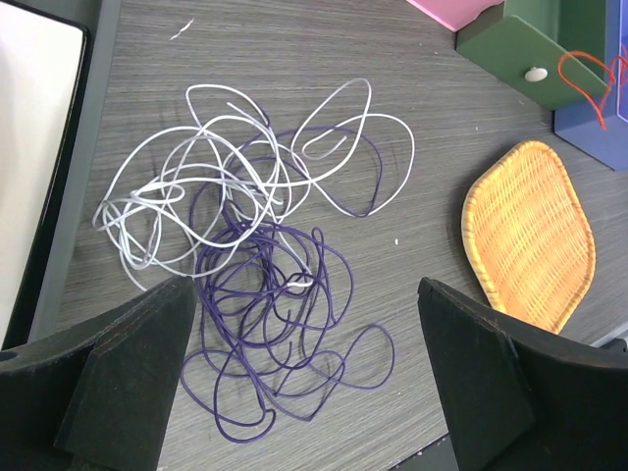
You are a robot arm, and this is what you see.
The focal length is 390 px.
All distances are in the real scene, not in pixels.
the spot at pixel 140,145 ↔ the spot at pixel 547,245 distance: 440mm
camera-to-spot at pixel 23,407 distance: 60mm
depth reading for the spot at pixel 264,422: 277mm
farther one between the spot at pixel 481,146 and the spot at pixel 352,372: the spot at pixel 481,146
